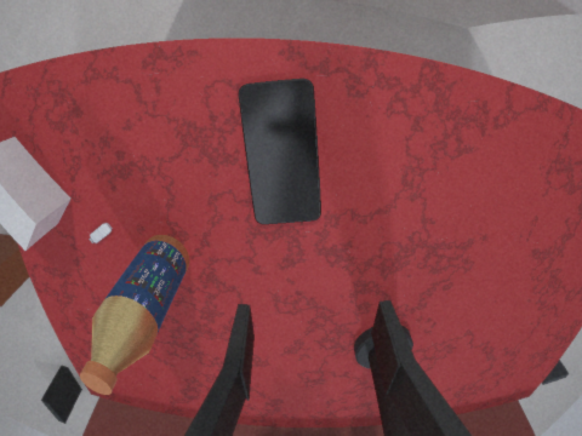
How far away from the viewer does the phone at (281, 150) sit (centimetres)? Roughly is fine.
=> 31 centimetres.
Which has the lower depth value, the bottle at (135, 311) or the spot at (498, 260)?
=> The bottle at (135, 311).
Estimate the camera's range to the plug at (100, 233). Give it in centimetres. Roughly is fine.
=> 36 centimetres.
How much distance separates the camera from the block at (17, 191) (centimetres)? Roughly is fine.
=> 27 centimetres.
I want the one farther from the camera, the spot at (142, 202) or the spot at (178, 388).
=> The spot at (178, 388).
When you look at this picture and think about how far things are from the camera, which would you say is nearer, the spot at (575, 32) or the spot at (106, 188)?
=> The spot at (106, 188).
